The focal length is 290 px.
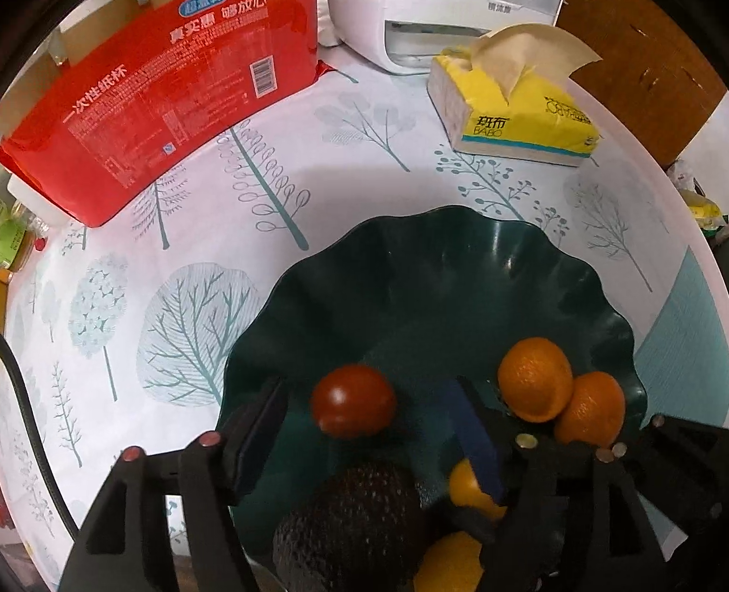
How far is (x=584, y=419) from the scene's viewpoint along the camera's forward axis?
10.1 cm

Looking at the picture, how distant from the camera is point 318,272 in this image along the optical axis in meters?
0.137

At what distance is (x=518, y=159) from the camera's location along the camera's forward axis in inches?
7.89

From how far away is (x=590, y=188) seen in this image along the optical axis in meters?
0.195

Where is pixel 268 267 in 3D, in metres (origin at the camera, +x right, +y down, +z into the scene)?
(-0.057, -0.017, 0.166)

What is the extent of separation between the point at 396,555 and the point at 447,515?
0.053 metres

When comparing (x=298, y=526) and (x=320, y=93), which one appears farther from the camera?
(x=320, y=93)

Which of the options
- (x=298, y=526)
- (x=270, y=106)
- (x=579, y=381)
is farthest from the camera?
(x=270, y=106)

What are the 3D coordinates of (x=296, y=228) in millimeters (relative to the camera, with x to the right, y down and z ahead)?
(-42, -42, 175)

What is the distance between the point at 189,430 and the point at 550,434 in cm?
20.3

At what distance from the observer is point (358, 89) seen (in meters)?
0.232

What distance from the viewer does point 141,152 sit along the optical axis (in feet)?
0.529

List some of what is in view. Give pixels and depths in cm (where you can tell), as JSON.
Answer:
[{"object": "avocado", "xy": [352, 522], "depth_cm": 7.5}, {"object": "dark green scalloped bowl", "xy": [461, 270], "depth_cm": 15.1}, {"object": "yellow tissue pack", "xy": [513, 114], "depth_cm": 15.7}, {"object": "white appliance", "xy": [437, 24]}, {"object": "tree-patterned tablecloth", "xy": [176, 295], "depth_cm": 16.0}, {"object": "red tomato", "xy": [352, 405], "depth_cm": 11.1}]

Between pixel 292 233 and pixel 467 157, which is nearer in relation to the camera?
pixel 292 233

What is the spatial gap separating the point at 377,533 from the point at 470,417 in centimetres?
5.2

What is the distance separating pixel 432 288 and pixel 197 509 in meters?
0.139

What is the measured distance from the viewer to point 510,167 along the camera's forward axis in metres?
0.196

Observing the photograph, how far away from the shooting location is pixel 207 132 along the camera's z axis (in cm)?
20.0
